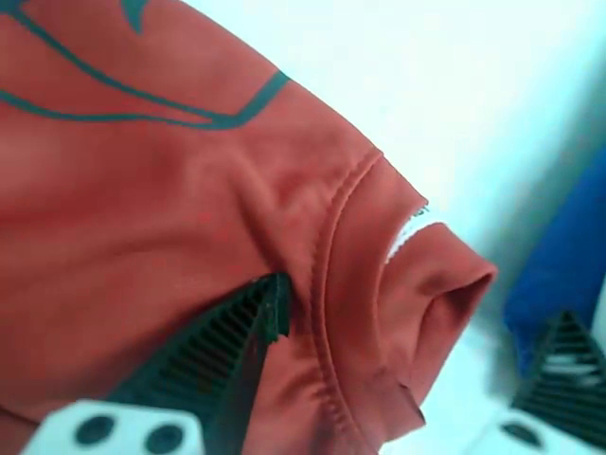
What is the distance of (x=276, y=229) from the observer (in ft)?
0.415

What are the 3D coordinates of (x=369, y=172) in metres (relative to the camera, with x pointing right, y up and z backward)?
(0.022, 0.015, -0.130)

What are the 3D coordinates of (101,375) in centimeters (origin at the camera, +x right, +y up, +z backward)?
(-5.6, -4.4, -12.3)

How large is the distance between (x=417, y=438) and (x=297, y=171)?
9.6cm

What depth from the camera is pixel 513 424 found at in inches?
2.88

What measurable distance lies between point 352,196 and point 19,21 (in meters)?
0.108

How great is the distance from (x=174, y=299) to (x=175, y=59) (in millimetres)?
70

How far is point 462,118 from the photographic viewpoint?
0.141 meters

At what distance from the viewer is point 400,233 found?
129 millimetres

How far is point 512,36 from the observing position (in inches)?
5.60

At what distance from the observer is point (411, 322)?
0.128 metres

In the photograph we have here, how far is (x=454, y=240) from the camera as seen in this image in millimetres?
130

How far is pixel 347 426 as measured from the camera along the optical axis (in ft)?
0.423

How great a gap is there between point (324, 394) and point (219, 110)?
90 mm

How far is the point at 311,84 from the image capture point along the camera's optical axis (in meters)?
0.137

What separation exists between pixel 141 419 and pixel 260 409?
0.061 m

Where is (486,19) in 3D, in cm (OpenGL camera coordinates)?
(6.2, 6.6, -14.1)

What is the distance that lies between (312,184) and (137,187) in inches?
2.00
